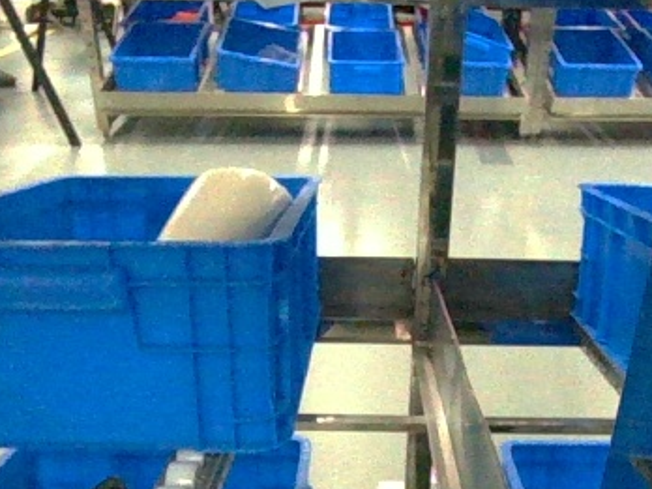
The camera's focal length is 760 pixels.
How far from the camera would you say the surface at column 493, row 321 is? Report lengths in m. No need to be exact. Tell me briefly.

I'd say 0.93 m.

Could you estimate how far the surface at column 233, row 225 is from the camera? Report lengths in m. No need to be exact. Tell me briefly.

Looks like 0.79 m.

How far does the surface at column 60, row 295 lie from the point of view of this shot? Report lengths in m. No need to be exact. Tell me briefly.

It's about 0.54 m away.

